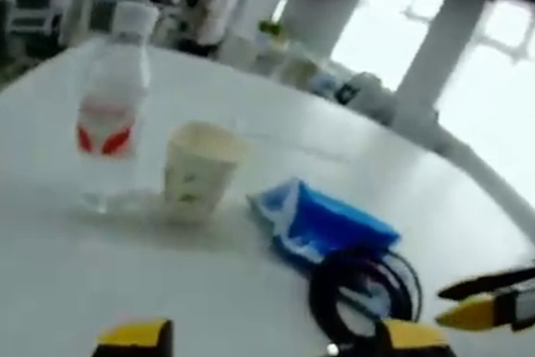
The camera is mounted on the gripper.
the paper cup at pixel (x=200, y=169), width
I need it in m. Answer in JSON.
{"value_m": 0.058}

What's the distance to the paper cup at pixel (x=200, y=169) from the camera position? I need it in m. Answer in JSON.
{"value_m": 0.213}

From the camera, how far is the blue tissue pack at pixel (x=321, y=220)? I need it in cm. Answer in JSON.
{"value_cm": 28.6}

